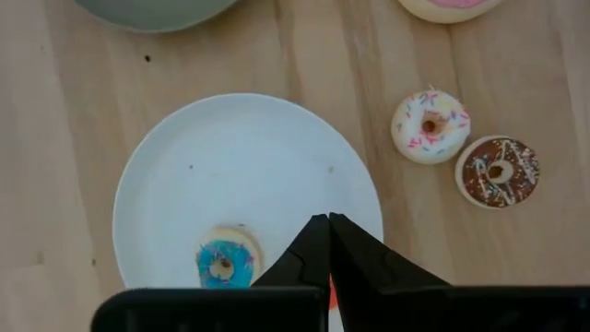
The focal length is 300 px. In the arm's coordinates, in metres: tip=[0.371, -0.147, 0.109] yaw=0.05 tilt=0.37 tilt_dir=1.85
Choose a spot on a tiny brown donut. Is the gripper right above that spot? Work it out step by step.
Tiny brown donut: pixel (496, 169)
Going straight down, the gripper lands at: (325, 196)
Error right in the picture ~ 0.114 m
Error up in the picture ~ 0.018 m
Picture right, in the arm's axes = (cos(yaw), sin(yaw)) = (cos(0.05), sin(0.05)) = (0.999, 0.050)
Picture up, in the arm's axes = (-sin(yaw), cos(yaw)) = (-0.050, 0.999)
Move = error right * picture right + error up * picture up = 0.114 * (0.999, 0.050) + 0.018 * (-0.050, 0.999) = (0.113, 0.024) m
New position = tip + move = (0.371, -0.147) + (0.113, 0.024) = (0.484, -0.123) m
Length of the move = sqrt(0.113**2 + 0.024**2) = 0.116 m
Lined up (within 0.02 m)? 0.116 >= 0.02, so no
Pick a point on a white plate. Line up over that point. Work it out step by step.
White plate: pixel (242, 160)
Going straight down, the gripper lands at: (325, 196)
Error right in the picture ~ -0.060 m
Error up in the picture ~ 0.026 m
Picture right, in the arm's axes = (cos(yaw), sin(yaw)) = (cos(0.05), sin(0.05)) = (0.999, 0.050)
Picture up, in the arm's axes = (-sin(yaw), cos(yaw)) = (-0.050, 0.999)
Move = error right * picture right + error up * picture up = -0.060 * (0.999, 0.050) + 0.026 * (-0.050, 0.999) = (-0.061, 0.023) m
New position = tip + move = (0.371, -0.147) + (-0.061, 0.023) = (0.310, -0.124) m
Length of the move = sqrt((-0.061)**2 + 0.023**2) = 0.065 m
Already lined up (within 0.02 m)? 0.065 >= 0.02, so no
